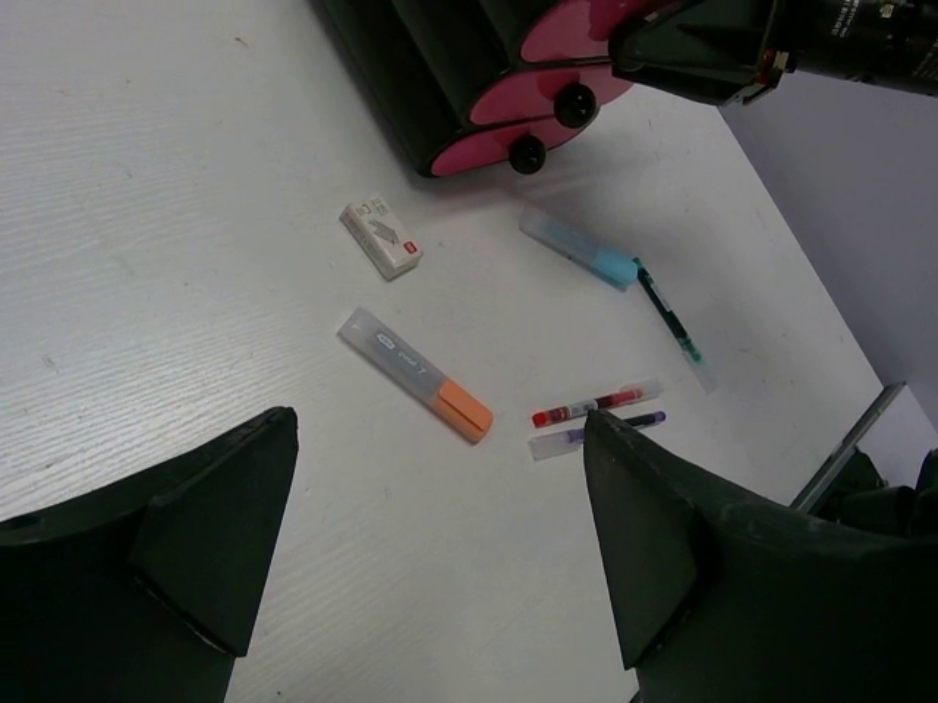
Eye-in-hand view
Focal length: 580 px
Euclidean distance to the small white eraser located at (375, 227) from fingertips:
26.4 cm
